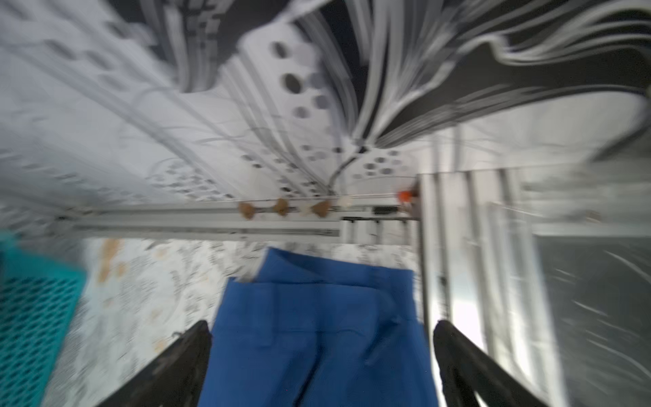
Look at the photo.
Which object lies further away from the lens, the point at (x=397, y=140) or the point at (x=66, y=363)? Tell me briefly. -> Probably the point at (x=66, y=363).
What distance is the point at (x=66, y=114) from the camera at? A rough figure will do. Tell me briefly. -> Estimated at 22 centimeters.
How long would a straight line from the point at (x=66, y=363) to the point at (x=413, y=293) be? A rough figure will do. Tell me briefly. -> It's about 49 centimeters.
